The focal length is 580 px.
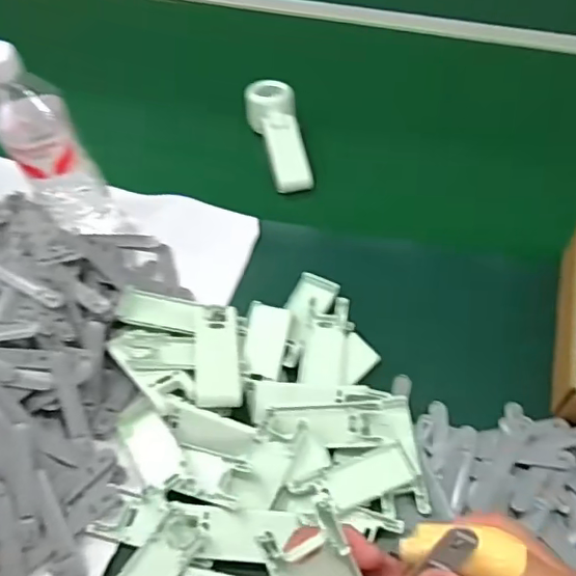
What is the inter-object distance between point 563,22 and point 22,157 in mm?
1654

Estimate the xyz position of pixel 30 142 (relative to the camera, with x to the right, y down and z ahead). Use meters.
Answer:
(-0.237, -0.136, 0.568)

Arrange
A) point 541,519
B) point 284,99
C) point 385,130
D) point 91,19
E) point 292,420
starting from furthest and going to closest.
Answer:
point 385,130
point 91,19
point 284,99
point 292,420
point 541,519

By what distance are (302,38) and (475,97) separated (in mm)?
418

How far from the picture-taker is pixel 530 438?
1.590 feet

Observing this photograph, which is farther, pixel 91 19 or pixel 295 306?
pixel 91 19

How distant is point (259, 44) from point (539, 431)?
43.75 inches

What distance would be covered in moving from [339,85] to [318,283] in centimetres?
91.3

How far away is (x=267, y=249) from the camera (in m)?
0.653

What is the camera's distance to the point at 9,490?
1.627 ft

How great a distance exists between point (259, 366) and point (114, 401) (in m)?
0.134

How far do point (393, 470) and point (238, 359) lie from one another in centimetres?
17.3

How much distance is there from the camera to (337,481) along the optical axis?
0.491 m

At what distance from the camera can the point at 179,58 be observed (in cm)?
131.1

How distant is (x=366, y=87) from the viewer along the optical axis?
1.386 meters

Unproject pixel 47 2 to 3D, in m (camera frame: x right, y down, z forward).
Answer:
(-0.456, -0.550, 1.165)

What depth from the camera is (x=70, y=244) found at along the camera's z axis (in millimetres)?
611

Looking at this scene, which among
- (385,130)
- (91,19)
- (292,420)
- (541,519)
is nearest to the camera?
(541,519)

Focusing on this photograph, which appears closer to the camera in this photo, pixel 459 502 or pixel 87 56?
pixel 459 502

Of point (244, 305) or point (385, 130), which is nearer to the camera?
point (244, 305)

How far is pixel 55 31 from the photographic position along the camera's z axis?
4.014ft

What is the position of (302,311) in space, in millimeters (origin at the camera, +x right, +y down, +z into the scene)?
(17, 24, 585)

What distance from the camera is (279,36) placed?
1.327m
